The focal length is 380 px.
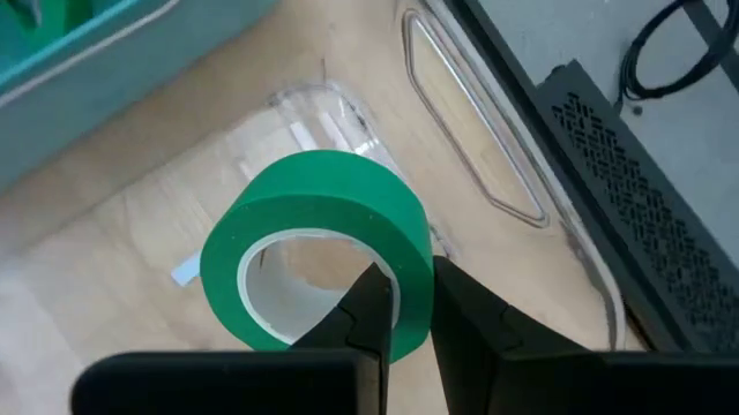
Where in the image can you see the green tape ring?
(407, 302)

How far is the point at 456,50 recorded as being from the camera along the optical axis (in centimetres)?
21.1

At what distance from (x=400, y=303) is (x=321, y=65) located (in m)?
0.16

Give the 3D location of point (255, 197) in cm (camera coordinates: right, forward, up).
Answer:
(-2.6, 8.5, 0.3)

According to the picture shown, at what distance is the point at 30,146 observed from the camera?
17.0cm

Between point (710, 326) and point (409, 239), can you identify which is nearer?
point (409, 239)

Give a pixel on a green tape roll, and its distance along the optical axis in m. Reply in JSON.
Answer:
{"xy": [323, 219], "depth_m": 0.085}

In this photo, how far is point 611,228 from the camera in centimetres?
20.3

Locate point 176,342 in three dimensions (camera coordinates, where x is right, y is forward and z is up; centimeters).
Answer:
(-10.3, 19.6, -7.1)

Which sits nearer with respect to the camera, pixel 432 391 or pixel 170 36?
pixel 170 36

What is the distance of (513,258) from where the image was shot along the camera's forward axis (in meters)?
0.21

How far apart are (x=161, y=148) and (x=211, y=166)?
0.03m

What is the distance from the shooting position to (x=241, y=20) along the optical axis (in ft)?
0.60

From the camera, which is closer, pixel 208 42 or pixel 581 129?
pixel 208 42

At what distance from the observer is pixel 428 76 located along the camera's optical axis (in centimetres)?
21.0

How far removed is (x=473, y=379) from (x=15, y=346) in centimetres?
23.7

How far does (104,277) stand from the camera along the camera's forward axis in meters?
0.19

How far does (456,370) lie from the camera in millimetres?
76

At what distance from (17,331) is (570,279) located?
11.75 inches
